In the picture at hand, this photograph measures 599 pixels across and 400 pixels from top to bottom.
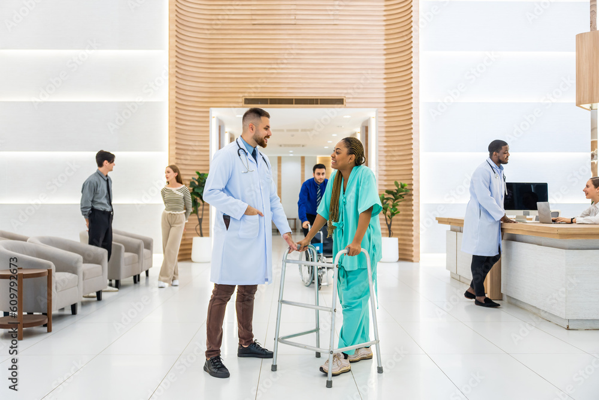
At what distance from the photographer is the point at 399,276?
22.9 ft

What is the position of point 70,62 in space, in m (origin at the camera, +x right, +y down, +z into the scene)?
(-4.33, -2.61, 8.47)

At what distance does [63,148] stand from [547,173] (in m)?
9.21

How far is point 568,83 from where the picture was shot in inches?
338

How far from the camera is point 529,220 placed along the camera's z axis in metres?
5.58

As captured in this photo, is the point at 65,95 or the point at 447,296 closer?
the point at 447,296

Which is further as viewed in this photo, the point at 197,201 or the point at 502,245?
the point at 197,201

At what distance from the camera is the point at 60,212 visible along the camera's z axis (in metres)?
8.40

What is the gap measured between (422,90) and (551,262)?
5.34 meters

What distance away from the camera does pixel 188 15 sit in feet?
28.3

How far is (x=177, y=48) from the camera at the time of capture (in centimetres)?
850

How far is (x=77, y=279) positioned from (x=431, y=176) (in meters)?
6.49

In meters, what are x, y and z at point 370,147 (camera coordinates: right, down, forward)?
(1.54, -1.13, 9.72)

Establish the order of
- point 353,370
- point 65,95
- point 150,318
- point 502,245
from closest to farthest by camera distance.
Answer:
point 353,370
point 150,318
point 502,245
point 65,95

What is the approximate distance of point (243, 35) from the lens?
28.7 ft

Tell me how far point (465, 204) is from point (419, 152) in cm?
135

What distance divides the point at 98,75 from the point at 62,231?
9.86 feet

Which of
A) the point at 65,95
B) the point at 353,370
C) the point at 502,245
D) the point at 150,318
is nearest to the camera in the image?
the point at 353,370

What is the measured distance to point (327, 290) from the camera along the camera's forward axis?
5848mm

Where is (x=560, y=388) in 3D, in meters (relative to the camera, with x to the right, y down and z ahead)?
(1.53, 1.10, 2.62)

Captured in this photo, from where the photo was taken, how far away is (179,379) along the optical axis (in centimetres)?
280

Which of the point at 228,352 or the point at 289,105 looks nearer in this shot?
the point at 228,352

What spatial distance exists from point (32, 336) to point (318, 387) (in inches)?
102
